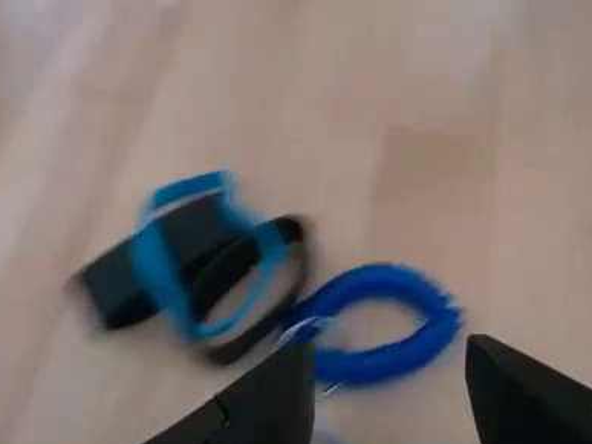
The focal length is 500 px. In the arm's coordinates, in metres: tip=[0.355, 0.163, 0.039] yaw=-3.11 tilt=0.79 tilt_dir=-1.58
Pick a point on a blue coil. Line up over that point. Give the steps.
Blue coil: at (380, 319)
Going straight down, the gripper lands at: (375, 402)
Gap right in the image ≈ 0.002 m
Gap up in the image ≈ 0.027 m
Image right, in the arm's axes = (cos(yaw), sin(yaw)) = (cos(-3.11), sin(-3.11)) = (-1.000, -0.032)
Image up, in the arm's axes = (-sin(yaw), cos(yaw)) = (0.032, -1.000)
Move = gap right · image right + gap up · image up = 0.002 · (-1.000, -0.032) + 0.027 · (0.032, -1.000) = (-0.001, -0.027) m
Goal = tip + move = (0.355, 0.163) + (-0.001, -0.027) = (0.354, 0.136) m
Length of the move = √((-0.001)² + (-0.027)²) = 0.027 m
Lined up already (within 0.02 m)? 0.027 ≥ 0.02, so no
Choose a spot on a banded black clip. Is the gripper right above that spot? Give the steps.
Banded black clip: at (176, 276)
Going straight down, the gripper lands at: (375, 402)
Gap right in the image ≈ -0.061 m
Gap up in the image ≈ 0.033 m
Image right, in the arm's axes = (cos(yaw), sin(yaw)) = (cos(-3.11), sin(-3.11)) = (-1.000, -0.032)
Image up, in the arm's axes = (-sin(yaw), cos(yaw)) = (0.032, -1.000)
Move = gap right · image right + gap up · image up = -0.061 · (-1.000, -0.032) + 0.033 · (0.032, -1.000) = (0.062, -0.031) m
Goal = tip + move = (0.355, 0.163) + (0.062, -0.031) = (0.417, 0.132) m
Length of the move = √(0.062² + (-0.031)²) = 0.069 m
Lined up (within 0.02 m)? 0.069 ≥ 0.02, so no
